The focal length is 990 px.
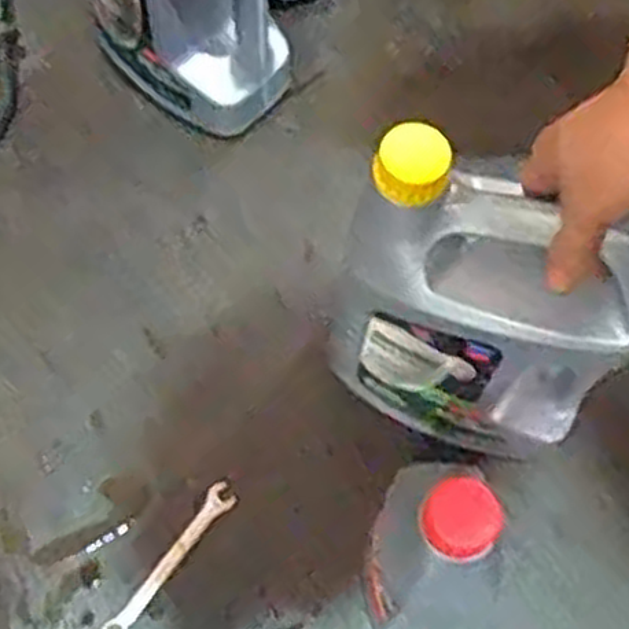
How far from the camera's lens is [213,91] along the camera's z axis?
890mm

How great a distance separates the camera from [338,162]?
0.914 meters

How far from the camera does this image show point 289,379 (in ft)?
2.786

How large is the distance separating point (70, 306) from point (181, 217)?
13.1cm

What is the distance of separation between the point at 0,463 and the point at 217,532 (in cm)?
18.9

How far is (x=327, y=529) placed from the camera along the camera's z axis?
2.633 feet

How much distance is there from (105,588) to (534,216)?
44.5 centimetres

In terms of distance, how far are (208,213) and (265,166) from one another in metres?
0.071

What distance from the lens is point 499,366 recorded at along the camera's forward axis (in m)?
0.671

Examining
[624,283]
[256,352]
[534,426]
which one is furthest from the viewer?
[256,352]

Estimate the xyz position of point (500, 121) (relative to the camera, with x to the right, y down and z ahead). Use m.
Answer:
(0.174, -0.181, 0.931)

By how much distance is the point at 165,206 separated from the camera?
2.988 feet

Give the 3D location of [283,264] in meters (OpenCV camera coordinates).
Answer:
(-0.028, -0.045, 0.890)

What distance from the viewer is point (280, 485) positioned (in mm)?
813

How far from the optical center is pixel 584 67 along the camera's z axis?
93.2cm

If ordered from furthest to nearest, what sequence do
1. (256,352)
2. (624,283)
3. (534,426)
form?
(256,352)
(534,426)
(624,283)

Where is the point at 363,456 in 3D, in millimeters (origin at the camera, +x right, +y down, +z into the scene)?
(39, 116, 819)

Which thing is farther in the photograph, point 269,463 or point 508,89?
point 508,89

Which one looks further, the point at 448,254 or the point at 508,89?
the point at 508,89

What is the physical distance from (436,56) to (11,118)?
418 millimetres

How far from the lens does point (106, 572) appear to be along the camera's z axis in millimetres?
782

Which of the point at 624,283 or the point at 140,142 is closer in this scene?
the point at 624,283

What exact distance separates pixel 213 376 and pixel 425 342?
0.239 meters
